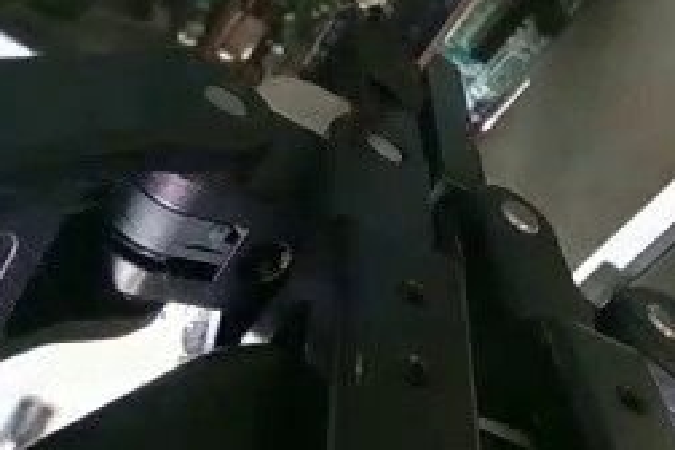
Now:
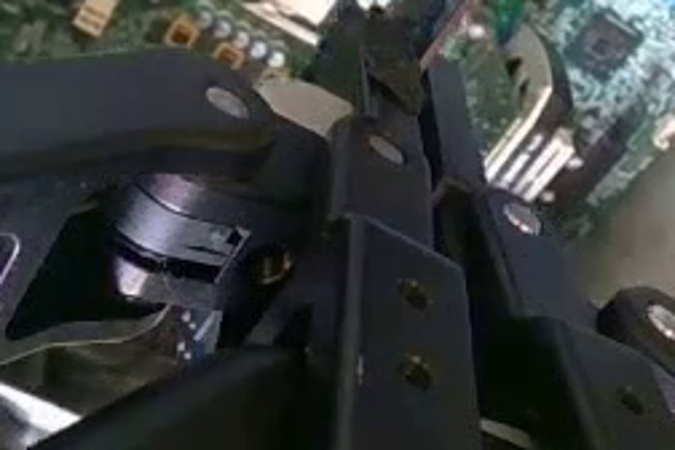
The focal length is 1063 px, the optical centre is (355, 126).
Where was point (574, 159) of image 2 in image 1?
out of view
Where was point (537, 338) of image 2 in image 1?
on the gripper
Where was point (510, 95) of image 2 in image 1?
out of view
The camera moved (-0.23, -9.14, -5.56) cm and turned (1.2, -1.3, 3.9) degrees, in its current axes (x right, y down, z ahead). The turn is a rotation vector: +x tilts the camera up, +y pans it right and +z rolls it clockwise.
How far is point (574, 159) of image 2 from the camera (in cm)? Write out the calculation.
Same point in image 1: out of view, so can't triangulate
Estimated depth ≈ 40.1 cm
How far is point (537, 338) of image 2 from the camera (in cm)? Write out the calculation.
Same point in image 1: it moves with the camera, so can't triangulate
Estimated depth ≈ 9.8 cm
